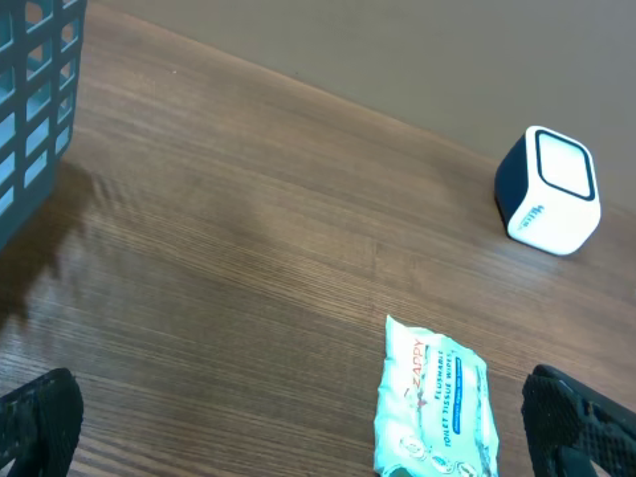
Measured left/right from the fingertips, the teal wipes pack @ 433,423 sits 7.4cm to the right.
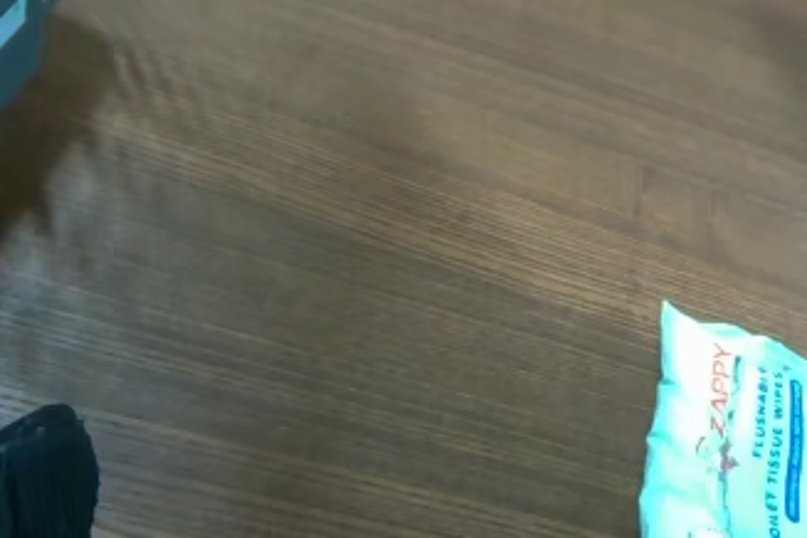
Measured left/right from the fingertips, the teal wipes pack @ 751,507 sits 7.3cm to the right.
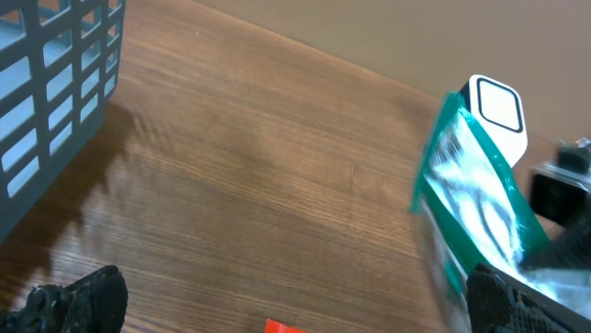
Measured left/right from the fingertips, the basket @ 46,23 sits 12.1cm to the left.
